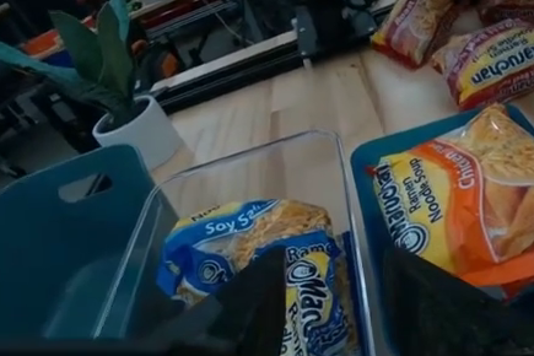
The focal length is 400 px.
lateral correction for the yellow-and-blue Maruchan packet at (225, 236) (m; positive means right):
-0.064
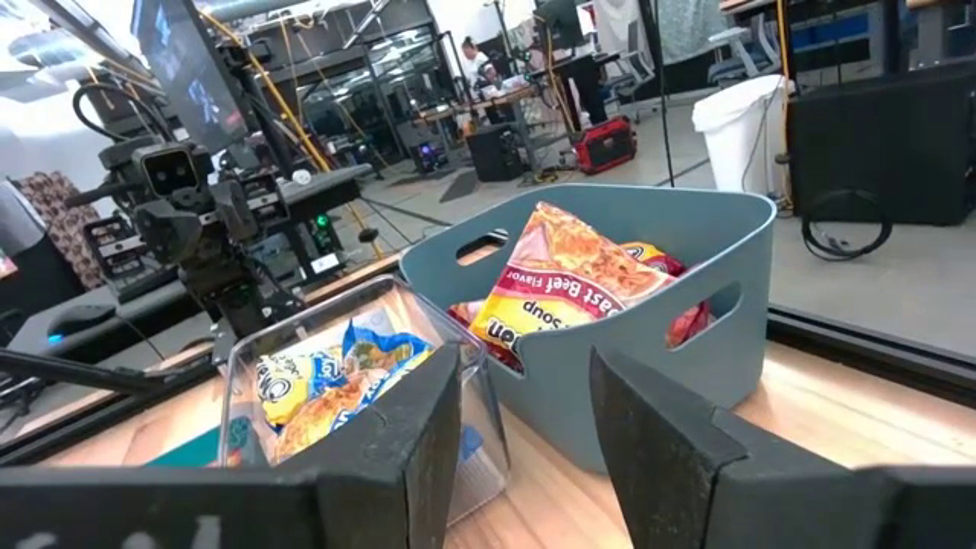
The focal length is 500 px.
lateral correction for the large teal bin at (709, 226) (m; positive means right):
+0.144
